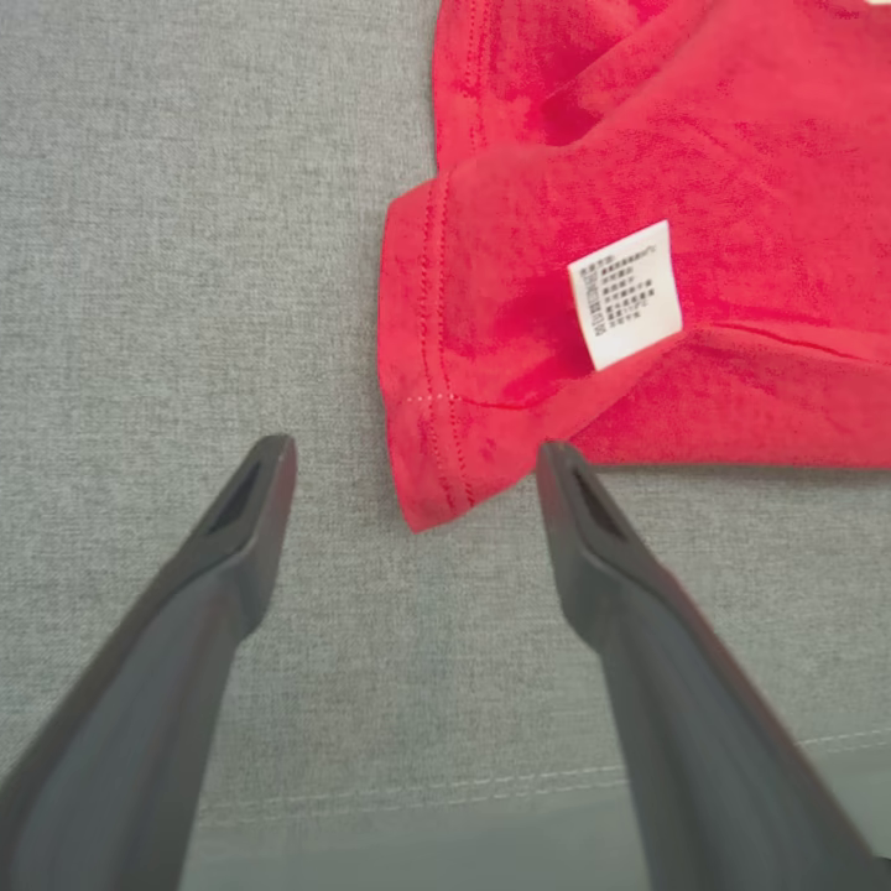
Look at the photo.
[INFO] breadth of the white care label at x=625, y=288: 0.025m
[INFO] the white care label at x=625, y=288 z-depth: 0.150m
